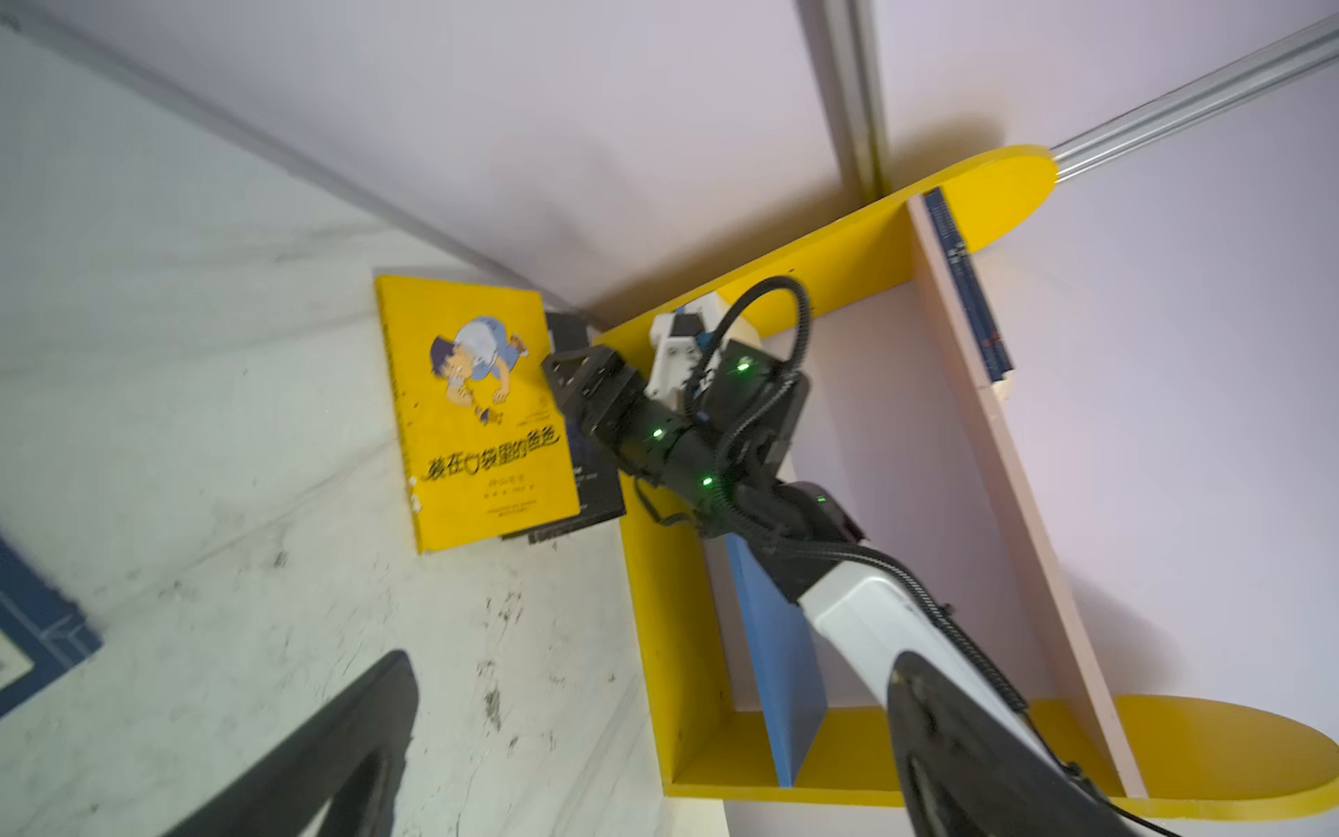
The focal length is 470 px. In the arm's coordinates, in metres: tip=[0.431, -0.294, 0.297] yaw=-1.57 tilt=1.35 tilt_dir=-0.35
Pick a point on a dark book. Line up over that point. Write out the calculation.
Dark book: at (588, 472)
Where the gripper would land: (122, 769)
Error right in the image ≈ 0.224 m
Error up in the image ≈ 0.247 m
Image right, in the arm's axes = (cos(yaw), sin(yaw)) = (cos(-1.57), sin(-1.57)) = (0.001, -1.000)
Image up, in the arm's axes = (-sin(yaw), cos(yaw)) = (1.000, 0.001)
Move = error right * image right + error up * image up = 0.224 * (0.001, -1.000) + 0.247 * (1.000, 0.001) = (0.247, -0.224) m
New position = tip + move = (0.431, -0.294) + (0.247, -0.224) = (0.678, -0.518) m
Length of the move = sqrt(0.247^2 + (-0.224)^2) = 0.333 m
Lined up already (within 0.02 m)? 0.333 >= 0.02, so no
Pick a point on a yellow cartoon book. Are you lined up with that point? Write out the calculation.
Yellow cartoon book: at (467, 335)
Where the gripper would land: (122, 769)
Error right in the image ≈ 0.060 m
Error up in the image ≈ 0.295 m
Image right, in the arm's axes = (cos(yaw), sin(yaw)) = (cos(-1.57), sin(-1.57)) = (0.001, -1.000)
Image up, in the arm's axes = (-sin(yaw), cos(yaw)) = (1.000, 0.001)
Move = error right * image right + error up * image up = 0.060 * (0.001, -1.000) + 0.295 * (1.000, 0.001) = (0.295, -0.060) m
New position = tip + move = (0.431, -0.294) + (0.295, -0.060) = (0.726, -0.354) m
Length of the move = sqrt(0.295^2 + (-0.060)^2) = 0.301 m
Lined up (within 0.02 m)? 0.301 >= 0.02, so no
